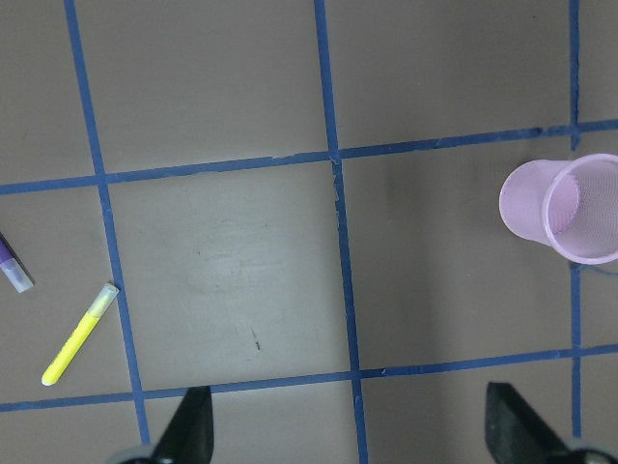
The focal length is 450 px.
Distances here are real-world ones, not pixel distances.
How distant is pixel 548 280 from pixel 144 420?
0.468 meters

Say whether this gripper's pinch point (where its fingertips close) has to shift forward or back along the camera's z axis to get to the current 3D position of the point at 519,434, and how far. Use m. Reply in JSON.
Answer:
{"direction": "back", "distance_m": 0.039}

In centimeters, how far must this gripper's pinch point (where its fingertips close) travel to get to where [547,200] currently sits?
28.1

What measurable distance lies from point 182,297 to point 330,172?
0.675 feet

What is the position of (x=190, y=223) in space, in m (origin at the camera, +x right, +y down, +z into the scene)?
(-0.126, -0.010, 0.466)

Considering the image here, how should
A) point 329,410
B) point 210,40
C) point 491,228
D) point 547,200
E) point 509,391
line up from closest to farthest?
1. point 509,391
2. point 547,200
3. point 210,40
4. point 491,228
5. point 329,410

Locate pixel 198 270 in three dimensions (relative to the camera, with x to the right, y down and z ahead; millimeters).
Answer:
(-120, 38, 474)

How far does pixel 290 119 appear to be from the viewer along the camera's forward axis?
44.8 centimetres

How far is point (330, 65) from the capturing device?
0.440 m

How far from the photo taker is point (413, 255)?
47.0 centimetres

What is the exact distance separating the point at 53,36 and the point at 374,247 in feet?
1.251

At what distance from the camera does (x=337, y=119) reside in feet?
1.471

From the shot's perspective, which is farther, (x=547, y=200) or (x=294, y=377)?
(x=294, y=377)

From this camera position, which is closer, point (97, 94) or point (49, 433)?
point (97, 94)

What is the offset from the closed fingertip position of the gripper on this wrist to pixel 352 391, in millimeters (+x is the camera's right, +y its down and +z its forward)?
(33, 117, 335)

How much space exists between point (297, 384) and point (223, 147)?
267mm

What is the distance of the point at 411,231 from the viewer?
466 millimetres

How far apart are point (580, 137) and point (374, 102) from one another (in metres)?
0.212

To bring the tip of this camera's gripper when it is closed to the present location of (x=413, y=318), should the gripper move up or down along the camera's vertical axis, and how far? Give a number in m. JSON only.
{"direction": "down", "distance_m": 0.034}

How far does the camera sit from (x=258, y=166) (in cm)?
45.6

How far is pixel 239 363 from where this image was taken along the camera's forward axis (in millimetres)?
491

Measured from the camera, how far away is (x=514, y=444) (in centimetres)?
12.5

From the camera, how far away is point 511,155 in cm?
45.3

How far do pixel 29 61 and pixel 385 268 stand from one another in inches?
16.28

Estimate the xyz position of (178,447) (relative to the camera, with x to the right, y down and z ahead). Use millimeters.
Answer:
(-33, 53, 110)

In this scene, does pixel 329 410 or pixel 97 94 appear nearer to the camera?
pixel 97 94

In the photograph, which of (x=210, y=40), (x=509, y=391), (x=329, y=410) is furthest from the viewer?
(x=329, y=410)
